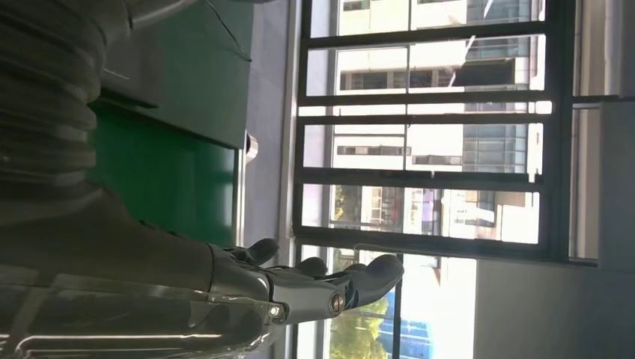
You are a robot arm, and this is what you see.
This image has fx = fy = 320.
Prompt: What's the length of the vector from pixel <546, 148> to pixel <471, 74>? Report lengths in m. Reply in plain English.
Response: Around 0.80 m.

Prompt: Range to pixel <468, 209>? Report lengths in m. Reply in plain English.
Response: About 2.53 m from the camera.

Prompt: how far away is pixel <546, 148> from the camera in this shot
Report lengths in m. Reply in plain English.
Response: Maybe 2.35 m.

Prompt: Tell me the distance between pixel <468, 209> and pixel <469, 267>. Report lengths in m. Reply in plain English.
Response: I'd say 0.45 m.

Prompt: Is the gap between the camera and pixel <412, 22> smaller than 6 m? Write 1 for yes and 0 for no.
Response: 1

